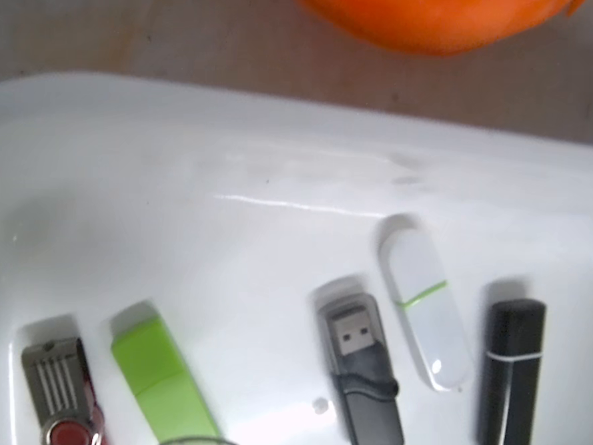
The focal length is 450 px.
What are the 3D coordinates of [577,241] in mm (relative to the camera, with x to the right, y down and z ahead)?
(94, 8, 175)

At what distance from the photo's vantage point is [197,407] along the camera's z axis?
13.3 cm

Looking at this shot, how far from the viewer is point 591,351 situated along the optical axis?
0.599 feet

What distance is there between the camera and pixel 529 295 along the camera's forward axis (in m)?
0.173

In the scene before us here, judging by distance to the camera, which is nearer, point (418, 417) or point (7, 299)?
point (7, 299)

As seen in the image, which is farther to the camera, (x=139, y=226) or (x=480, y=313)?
(x=480, y=313)

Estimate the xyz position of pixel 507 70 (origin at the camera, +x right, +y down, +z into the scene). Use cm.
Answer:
(6.4, -4.4, 16.3)

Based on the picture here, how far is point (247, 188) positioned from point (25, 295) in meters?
0.076

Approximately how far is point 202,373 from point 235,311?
0.023 m

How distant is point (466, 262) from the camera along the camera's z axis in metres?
0.164

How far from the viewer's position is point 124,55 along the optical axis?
129 mm

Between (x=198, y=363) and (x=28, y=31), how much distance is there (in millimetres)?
106

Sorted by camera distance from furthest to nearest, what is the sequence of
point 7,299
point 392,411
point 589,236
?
point 589,236 > point 392,411 > point 7,299

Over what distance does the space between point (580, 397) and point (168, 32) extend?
0.190m

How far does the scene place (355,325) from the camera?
0.489 feet

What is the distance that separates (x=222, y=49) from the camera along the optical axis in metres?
0.136

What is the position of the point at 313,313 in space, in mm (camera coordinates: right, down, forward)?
(5, 29, 151)

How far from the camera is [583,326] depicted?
0.592ft

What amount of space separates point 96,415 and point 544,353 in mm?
159

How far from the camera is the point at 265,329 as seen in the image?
14.7 cm

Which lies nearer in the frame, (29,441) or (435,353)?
(29,441)

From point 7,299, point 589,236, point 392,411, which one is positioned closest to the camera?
point 7,299

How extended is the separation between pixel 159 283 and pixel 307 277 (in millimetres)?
48
